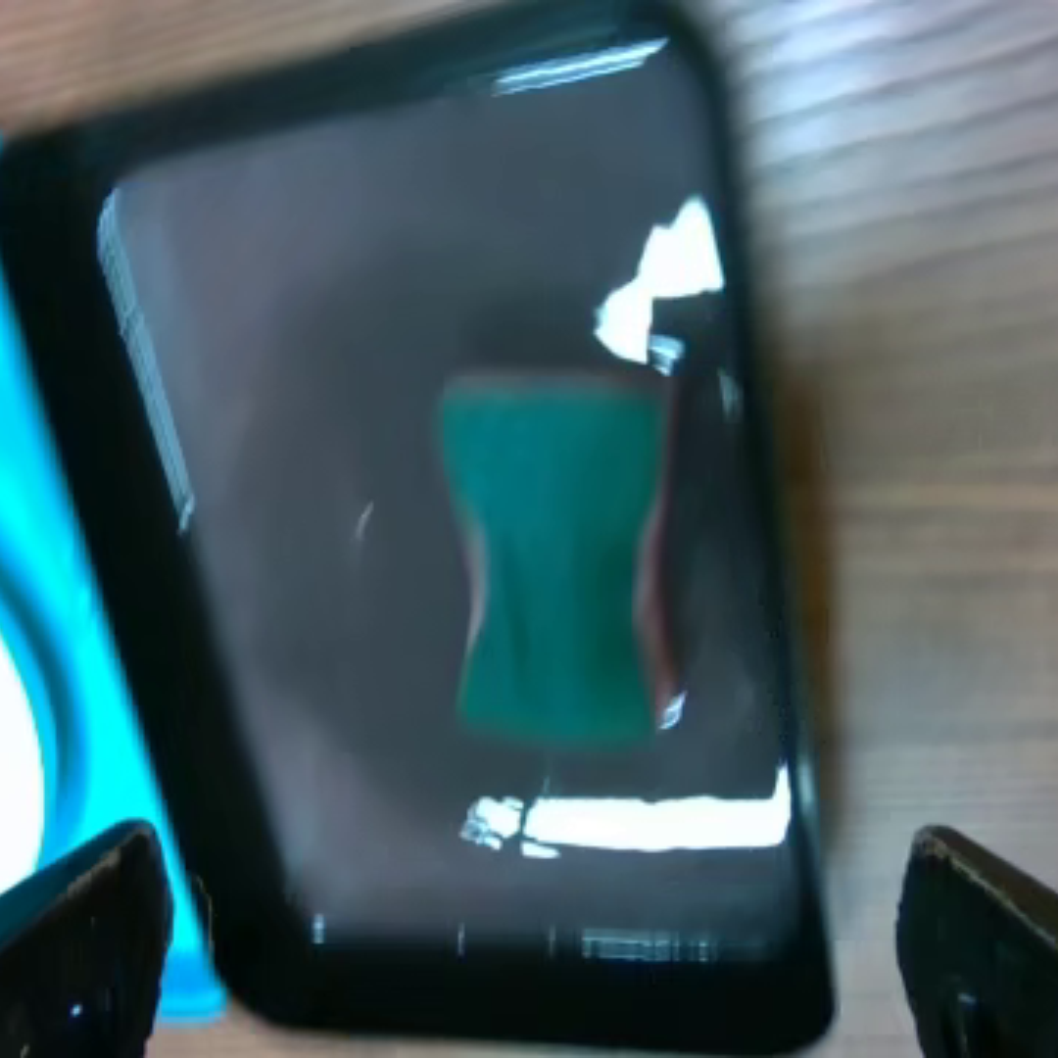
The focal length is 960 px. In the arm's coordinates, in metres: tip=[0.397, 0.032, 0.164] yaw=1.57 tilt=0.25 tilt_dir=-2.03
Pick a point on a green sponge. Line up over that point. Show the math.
Green sponge: pixel (553, 442)
Where the gripper would land: (676, 466)
Error right in the image ~ -0.028 m
Error up in the image ~ 0.009 m
Image right, in the arm's axes = (cos(yaw), sin(yaw)) = (cos(1.57), sin(1.57)) = (0.001, 1.000)
Image up, in the arm's axes = (-sin(yaw), cos(yaw)) = (-1.000, 0.001)
Move = error right * image right + error up * image up = -0.028 * (0.001, 1.000) + 0.009 * (-1.000, 0.001) = (-0.009, -0.028) m
New position = tip + move = (0.397, 0.032) + (-0.009, -0.028) = (0.388, 0.004) m
Length of the move = sqrt((-0.009)**2 + (-0.028)**2) = 0.029 m
Lined up already (within 0.02 m)? 0.029 >= 0.02, so no
